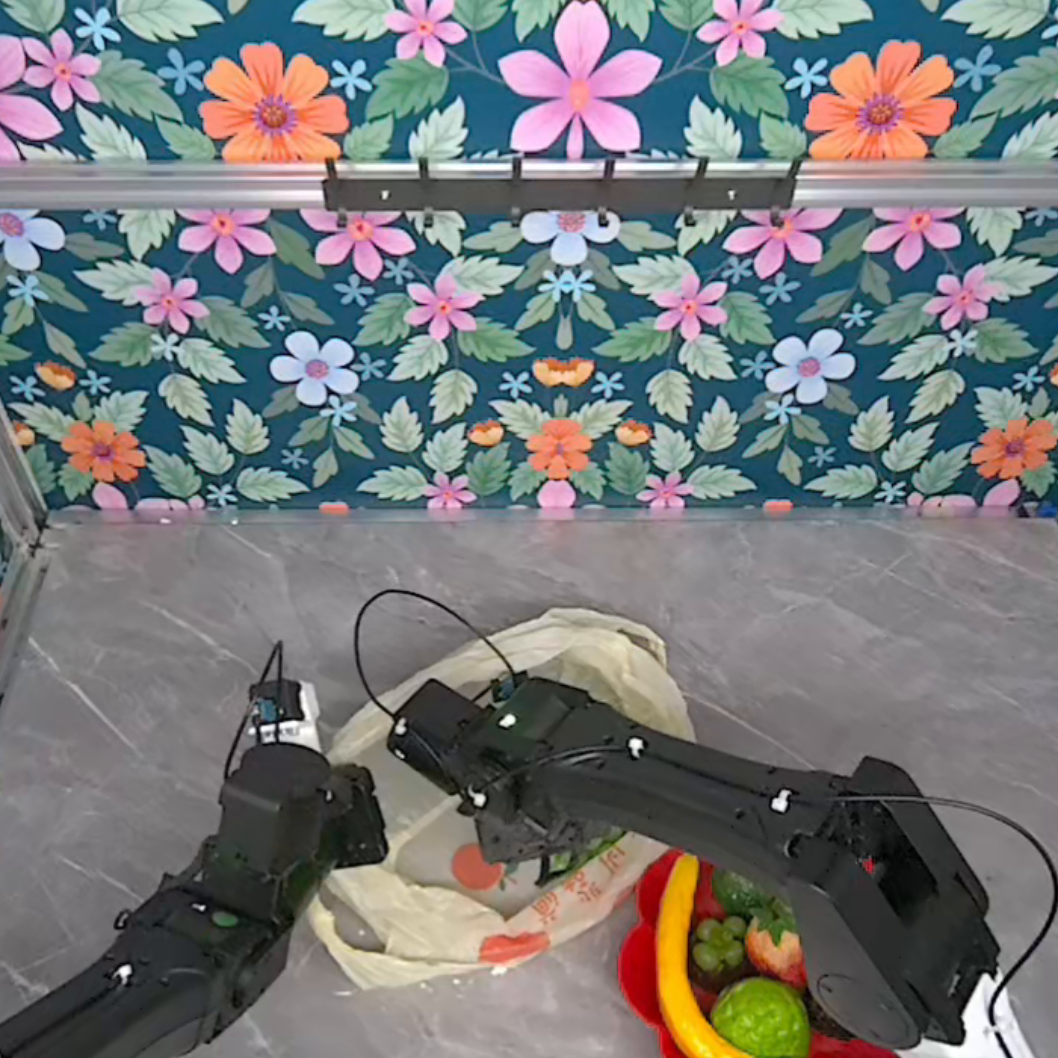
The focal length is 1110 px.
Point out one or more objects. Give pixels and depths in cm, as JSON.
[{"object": "yellow fake banana", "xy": [700, 1033], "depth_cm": 81.8}, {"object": "cream plastic fruit-print bag", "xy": [440, 906], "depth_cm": 87.7}, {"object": "black hook rail", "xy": [348, 197], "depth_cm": 94.4}]
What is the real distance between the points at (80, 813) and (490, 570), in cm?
47.2
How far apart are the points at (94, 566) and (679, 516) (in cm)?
65.1
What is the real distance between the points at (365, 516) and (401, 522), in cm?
4.3
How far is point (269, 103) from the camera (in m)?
0.909
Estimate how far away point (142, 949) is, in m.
0.603
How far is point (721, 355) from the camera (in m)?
1.116
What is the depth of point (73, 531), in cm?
122.8
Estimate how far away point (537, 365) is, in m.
1.120
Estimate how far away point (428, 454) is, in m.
1.206
